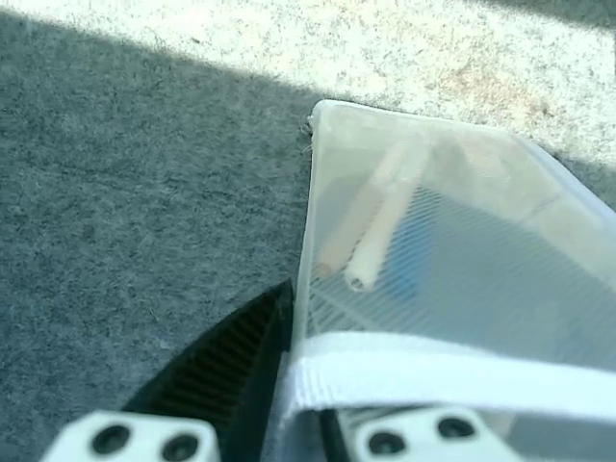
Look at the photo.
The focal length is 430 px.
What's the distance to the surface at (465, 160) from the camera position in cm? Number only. 25.2
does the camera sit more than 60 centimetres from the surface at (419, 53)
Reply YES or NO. NO
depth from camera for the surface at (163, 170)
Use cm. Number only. 27.0
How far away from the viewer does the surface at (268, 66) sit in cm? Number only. 26.6
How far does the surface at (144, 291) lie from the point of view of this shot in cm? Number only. 27.6
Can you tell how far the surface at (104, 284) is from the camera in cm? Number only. 27.5
